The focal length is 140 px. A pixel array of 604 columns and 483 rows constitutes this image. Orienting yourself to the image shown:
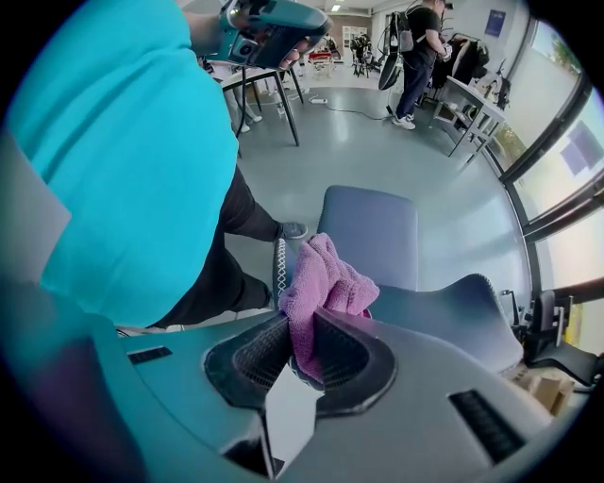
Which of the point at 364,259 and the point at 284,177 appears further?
the point at 284,177

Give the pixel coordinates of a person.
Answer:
(415, 52)

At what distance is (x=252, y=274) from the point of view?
0.889m

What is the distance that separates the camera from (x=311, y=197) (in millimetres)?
1083

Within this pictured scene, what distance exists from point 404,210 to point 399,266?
226mm

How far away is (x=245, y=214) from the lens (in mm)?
427

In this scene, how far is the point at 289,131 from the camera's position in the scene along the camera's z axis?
140.6 cm

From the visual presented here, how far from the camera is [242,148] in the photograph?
4.657 feet

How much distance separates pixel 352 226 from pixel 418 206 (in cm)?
90.6

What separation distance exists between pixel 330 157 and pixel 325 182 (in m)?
0.317

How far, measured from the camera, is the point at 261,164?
1.273 meters

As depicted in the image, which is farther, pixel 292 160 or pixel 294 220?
pixel 292 160

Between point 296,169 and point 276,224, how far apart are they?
65.2 centimetres

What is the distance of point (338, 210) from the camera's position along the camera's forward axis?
51.6 cm

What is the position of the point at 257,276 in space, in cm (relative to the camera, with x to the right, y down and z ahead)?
(-29.8, 24.5, 88.1)

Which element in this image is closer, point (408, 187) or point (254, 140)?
point (408, 187)

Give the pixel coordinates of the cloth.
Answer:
(322, 274)

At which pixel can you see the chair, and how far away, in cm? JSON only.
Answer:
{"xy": [369, 225], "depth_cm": 48.6}

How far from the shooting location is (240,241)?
3.196 feet

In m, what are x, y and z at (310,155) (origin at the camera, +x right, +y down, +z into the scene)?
(0.074, -0.796, 1.236)
